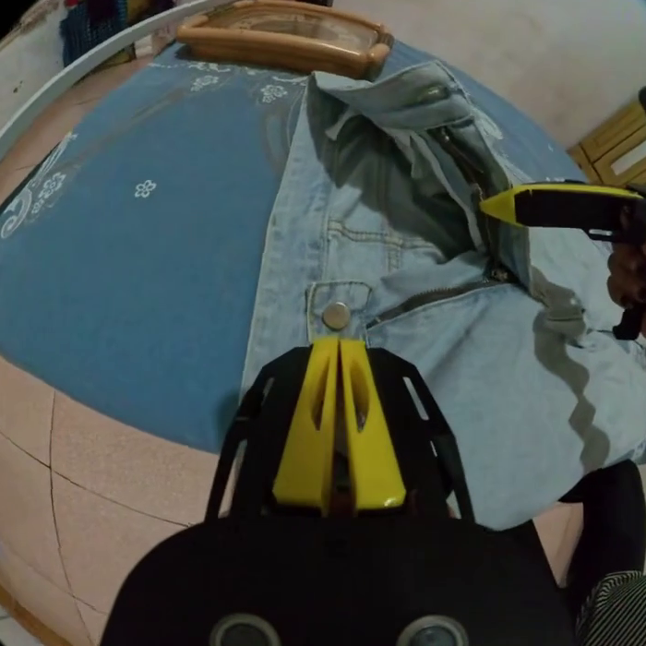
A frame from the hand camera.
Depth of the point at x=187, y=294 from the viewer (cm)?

22.6 cm

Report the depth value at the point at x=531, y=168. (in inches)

18.5 in

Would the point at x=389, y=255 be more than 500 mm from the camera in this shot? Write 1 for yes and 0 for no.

0

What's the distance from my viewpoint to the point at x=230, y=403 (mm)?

214 mm

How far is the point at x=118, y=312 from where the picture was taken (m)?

0.208 m

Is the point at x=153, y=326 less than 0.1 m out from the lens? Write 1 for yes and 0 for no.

0

